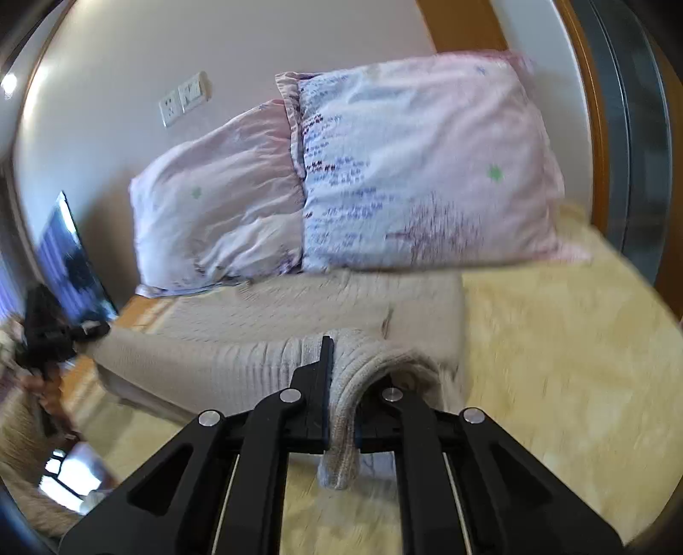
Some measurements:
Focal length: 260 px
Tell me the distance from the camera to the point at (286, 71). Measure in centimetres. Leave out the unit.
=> 42.2
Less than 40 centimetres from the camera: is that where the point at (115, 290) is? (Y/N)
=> N
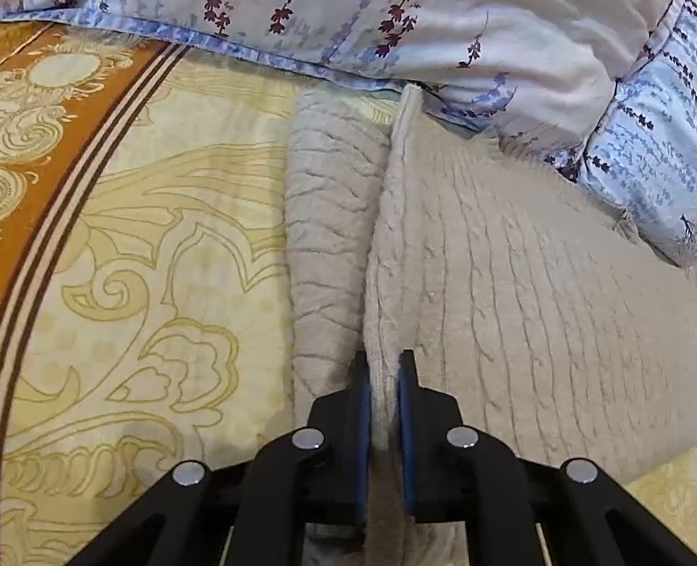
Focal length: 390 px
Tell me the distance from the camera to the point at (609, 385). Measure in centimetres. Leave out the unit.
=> 16.9
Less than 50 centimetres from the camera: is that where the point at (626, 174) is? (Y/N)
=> Y
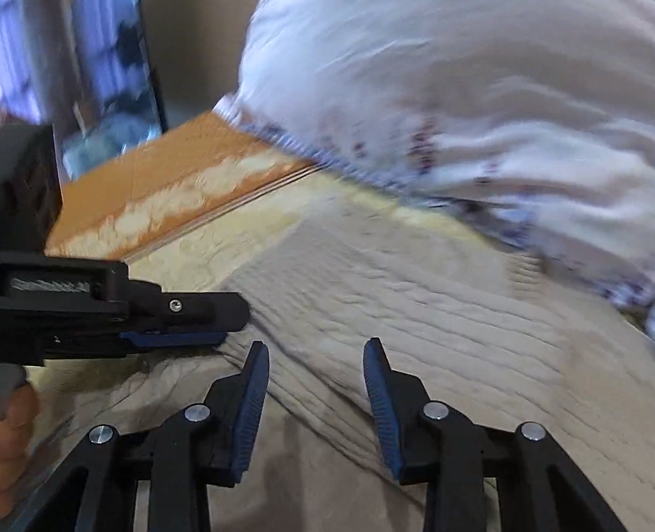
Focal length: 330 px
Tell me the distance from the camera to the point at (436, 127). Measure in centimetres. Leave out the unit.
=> 23.3
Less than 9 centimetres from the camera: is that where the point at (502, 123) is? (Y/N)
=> N
